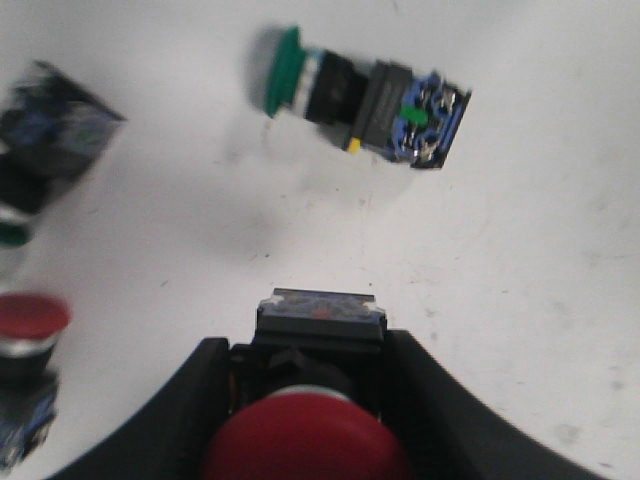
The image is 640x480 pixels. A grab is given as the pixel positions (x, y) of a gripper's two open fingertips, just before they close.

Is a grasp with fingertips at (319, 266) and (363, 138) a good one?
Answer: No

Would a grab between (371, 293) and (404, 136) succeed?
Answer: No

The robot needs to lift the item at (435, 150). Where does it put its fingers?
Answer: [[340, 177], [385, 42]]

